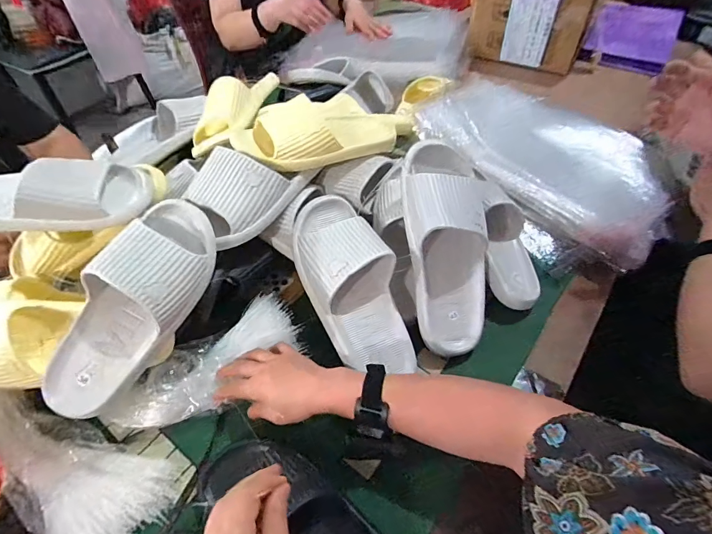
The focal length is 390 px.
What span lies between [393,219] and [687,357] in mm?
445

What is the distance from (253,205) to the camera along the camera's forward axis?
20.14 inches

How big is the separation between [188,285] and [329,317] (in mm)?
174

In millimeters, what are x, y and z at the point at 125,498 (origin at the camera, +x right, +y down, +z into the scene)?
(-255, 258, 426)

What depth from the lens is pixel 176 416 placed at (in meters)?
0.470

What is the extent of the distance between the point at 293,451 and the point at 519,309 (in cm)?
35.3

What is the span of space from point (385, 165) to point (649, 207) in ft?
1.478

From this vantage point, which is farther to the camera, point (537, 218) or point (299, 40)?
point (299, 40)

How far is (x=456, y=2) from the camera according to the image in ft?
4.210

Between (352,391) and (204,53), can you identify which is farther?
(204,53)

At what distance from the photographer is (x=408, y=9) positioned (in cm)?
133.8

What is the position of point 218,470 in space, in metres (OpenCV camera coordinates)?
(-0.157, 0.233, 0.437)

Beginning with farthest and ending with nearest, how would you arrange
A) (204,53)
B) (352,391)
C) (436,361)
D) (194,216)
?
(204,53) > (436,361) > (194,216) > (352,391)

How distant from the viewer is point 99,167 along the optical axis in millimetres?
493

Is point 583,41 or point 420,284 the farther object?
point 583,41

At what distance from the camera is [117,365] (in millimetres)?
435

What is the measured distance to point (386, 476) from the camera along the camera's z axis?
44.0cm

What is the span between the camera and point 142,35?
2.289 metres

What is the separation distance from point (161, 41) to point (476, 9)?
196.0cm

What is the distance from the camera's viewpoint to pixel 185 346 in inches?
20.52

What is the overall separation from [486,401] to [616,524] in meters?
0.135

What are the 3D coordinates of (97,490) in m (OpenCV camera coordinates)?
(-0.287, 0.249, 0.429)

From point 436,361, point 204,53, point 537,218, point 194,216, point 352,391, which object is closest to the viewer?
point 352,391
